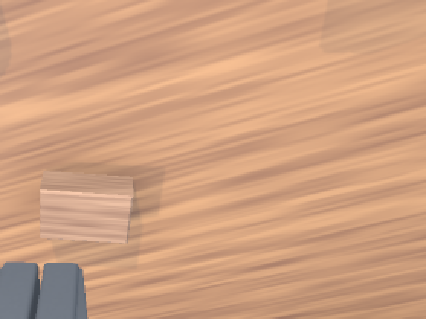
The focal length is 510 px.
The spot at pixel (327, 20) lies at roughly 6.1 inches from the camera.
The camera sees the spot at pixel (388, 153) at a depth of 7.2 inches.
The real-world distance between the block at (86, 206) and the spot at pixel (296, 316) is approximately 4.2 inches.
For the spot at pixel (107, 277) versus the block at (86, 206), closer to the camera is the block at (86, 206).
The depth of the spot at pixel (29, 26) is 5.5 inches.
